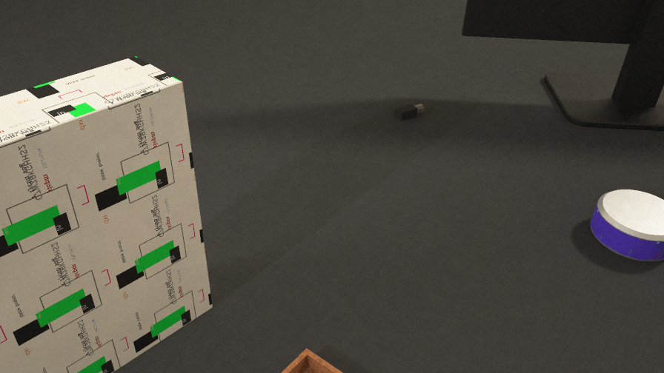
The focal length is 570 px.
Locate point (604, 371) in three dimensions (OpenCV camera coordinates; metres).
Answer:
(0.224, 0.152, 0.473)

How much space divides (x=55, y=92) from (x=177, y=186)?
104 mm

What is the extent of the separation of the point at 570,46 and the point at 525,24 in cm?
29.8

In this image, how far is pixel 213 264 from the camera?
56.2cm

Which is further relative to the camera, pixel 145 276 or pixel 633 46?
pixel 633 46

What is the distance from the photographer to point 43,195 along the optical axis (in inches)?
13.68

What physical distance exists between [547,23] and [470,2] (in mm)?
114

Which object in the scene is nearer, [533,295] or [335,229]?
[533,295]

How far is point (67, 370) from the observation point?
1.382 feet

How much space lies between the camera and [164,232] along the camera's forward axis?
0.434 metres

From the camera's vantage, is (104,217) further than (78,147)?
Yes

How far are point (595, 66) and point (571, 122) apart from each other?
0.235 m

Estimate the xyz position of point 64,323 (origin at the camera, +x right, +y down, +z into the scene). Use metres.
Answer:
(-0.187, 0.095, 0.400)

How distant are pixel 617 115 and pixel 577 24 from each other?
0.142m

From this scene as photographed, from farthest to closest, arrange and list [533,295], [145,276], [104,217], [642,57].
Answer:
[642,57], [533,295], [145,276], [104,217]

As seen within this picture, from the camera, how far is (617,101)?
0.844 m

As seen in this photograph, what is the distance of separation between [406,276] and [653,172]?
0.385m

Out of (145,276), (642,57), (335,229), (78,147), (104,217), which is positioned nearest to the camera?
(78,147)

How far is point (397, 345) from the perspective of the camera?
488 mm

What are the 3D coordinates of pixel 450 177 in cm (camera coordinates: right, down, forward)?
(14.4, -1.1, 69.8)

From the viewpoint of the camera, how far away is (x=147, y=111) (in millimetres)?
377

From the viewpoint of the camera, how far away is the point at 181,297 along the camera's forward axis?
47.9 cm

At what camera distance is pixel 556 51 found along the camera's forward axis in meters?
1.036
